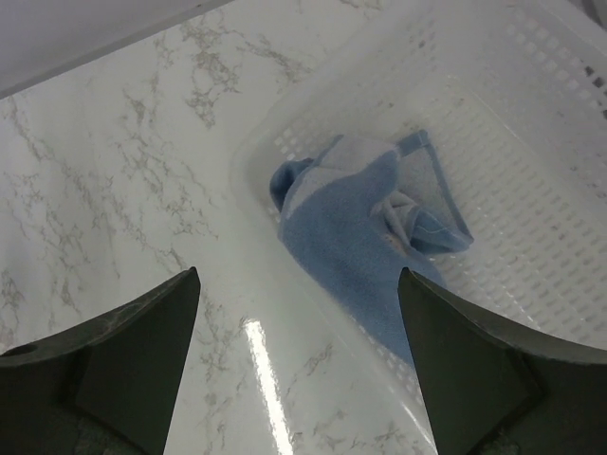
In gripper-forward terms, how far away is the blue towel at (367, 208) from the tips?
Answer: Around 9.8 centimeters forward.
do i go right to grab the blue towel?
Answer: yes
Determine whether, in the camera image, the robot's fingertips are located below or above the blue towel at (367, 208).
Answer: In the camera image, the robot's fingertips are below the blue towel at (367, 208).
